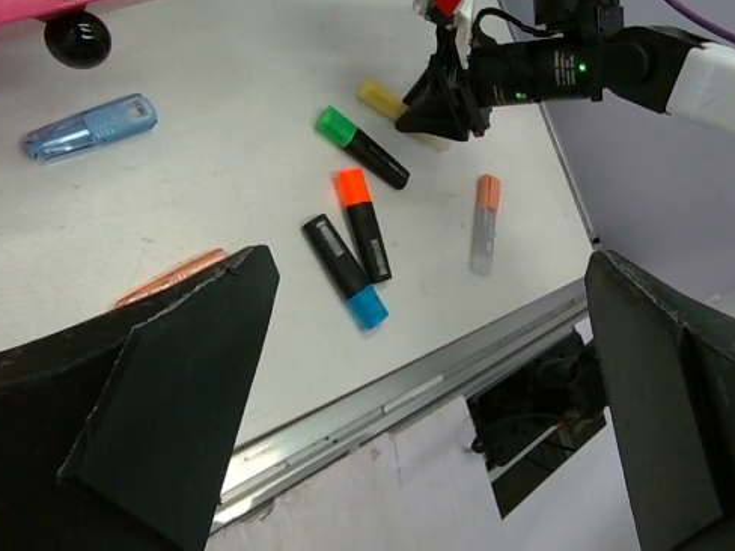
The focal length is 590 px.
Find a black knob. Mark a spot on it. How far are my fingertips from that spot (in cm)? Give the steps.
Where the fingertips would meet: at (428, 262), depth ≈ 14.9 cm
Black knob: at (77, 38), depth ≈ 30.3 cm
Ahead = object depth − fingertip depth = 30.3 − 14.9 = 15.4 cm
Right of the fingertips ≈ -18.7 cm
Down from the fingertips ≈ -9.8 cm
Total distance = √(ahead² + right² + down²) = √(15.4² + (-18.7)² + (-9.8)²) = 26.1 cm
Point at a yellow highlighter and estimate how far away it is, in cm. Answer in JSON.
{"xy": [375, 95], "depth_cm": 59.2}
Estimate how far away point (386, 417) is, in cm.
50.0
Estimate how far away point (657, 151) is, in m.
0.79
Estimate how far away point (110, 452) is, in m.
0.08
